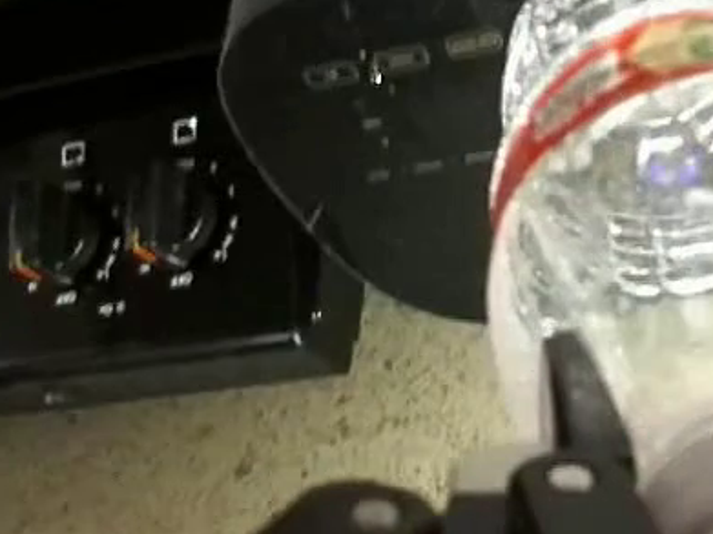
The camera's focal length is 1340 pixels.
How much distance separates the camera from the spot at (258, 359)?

729 mm.

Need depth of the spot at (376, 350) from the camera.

786 mm.

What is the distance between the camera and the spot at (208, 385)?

769 mm.

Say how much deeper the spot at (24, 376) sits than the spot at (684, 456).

670 mm.

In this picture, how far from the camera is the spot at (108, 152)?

810 mm.

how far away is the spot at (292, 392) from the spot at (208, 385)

53 mm.

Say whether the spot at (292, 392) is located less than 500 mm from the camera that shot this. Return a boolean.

False

